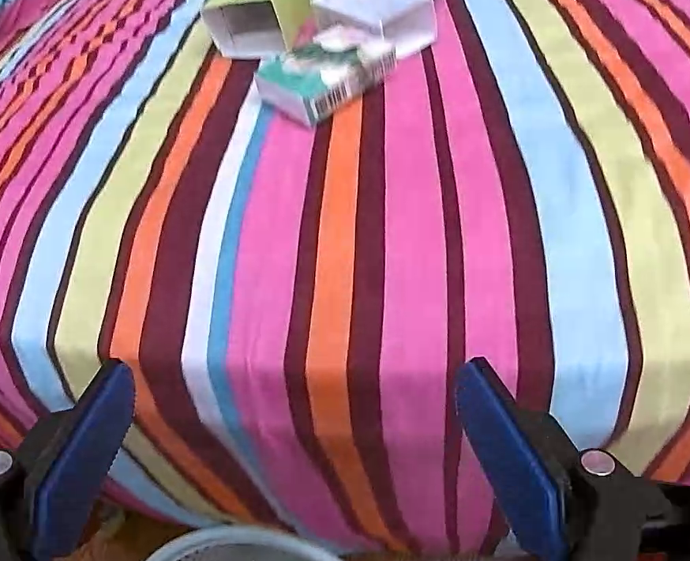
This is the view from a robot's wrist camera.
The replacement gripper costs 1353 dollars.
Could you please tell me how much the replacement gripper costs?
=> 1353 dollars
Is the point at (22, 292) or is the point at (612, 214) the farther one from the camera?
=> point at (22, 292)
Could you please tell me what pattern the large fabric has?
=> Multicoloured stripes
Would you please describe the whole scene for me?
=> A surface covered with a brightly coloured cloth fills most of the view, with a few small boxes resting near its top edge. Two dark gripper fingers with blue pads reach in from the lower part of the picture. Part of a pale, rounded rim is visible at the bottom.
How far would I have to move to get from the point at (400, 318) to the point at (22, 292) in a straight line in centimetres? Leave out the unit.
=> 21.2
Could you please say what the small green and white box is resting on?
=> The striped cloth
